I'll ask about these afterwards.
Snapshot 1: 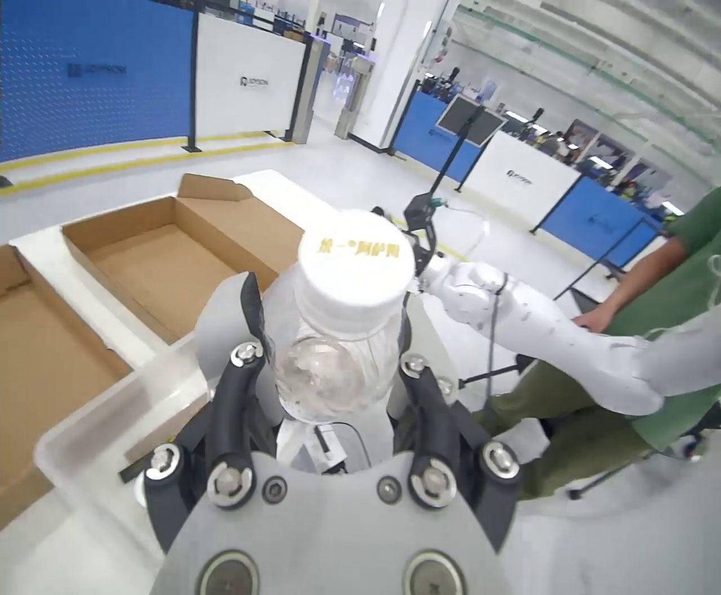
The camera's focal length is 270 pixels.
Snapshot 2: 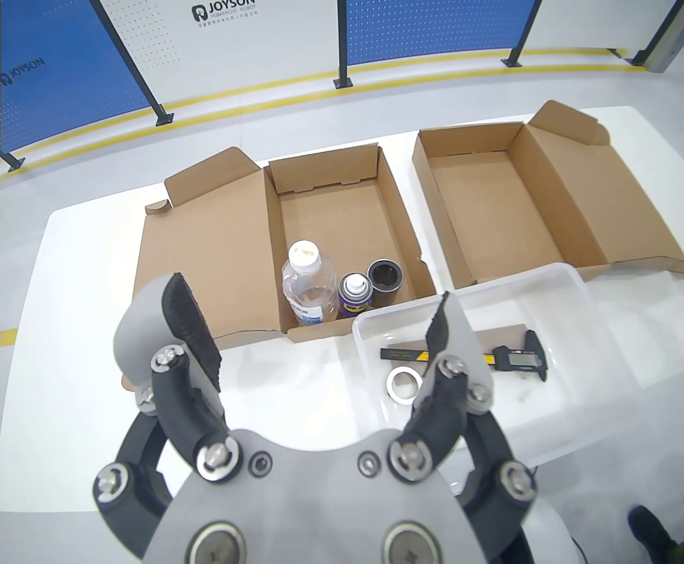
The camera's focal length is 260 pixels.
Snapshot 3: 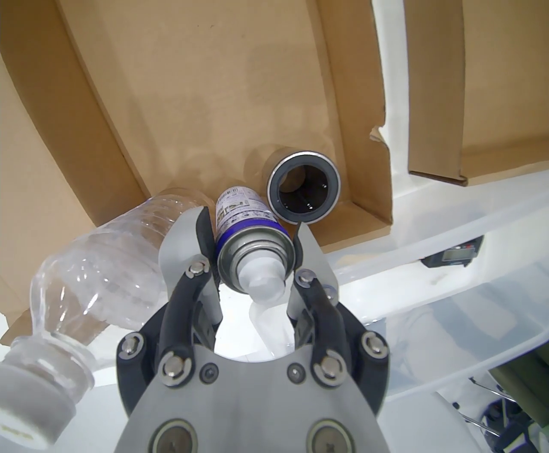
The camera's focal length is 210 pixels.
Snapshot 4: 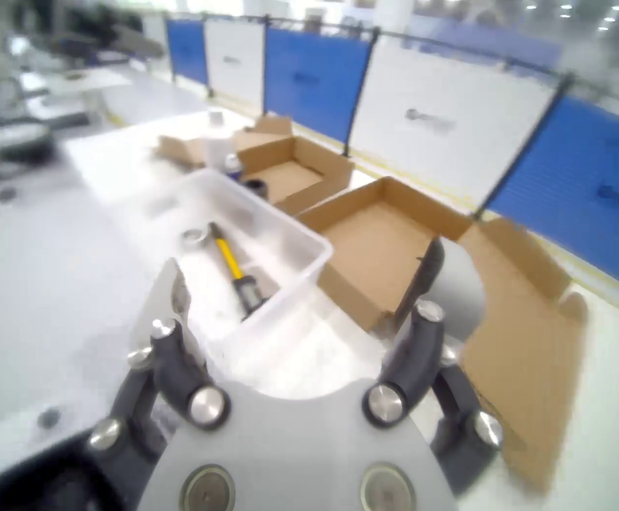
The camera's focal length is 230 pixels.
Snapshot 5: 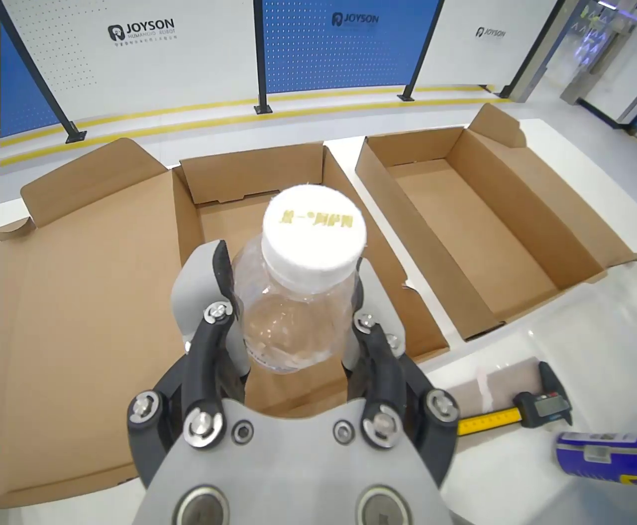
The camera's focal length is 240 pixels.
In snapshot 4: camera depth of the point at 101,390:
3 ft.
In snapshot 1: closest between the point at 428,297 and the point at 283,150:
The point at 428,297.
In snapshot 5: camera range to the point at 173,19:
5 ft.
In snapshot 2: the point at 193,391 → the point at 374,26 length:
8 ft.
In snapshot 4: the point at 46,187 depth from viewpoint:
5 ft.
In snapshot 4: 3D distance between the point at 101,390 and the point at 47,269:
3 ft.
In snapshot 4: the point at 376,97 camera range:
7 ft.
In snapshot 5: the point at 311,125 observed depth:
6 ft.
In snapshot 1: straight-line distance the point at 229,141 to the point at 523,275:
12 ft.
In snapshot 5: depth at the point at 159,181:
1 ft.
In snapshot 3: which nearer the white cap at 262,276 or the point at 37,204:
The white cap at 262,276.
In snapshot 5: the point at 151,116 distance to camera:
6 ft.
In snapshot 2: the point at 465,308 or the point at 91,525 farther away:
The point at 91,525.
